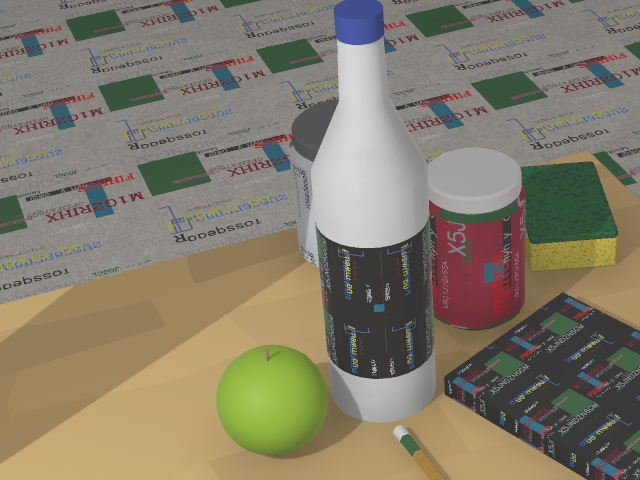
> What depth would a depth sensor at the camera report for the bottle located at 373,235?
93.6 centimetres
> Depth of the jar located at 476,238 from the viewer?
104.8 centimetres
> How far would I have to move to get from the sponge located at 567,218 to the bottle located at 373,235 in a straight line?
27.3 centimetres
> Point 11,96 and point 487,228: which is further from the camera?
point 11,96
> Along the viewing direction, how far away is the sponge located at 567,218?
115.6 centimetres
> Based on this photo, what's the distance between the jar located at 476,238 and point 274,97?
177.8 centimetres
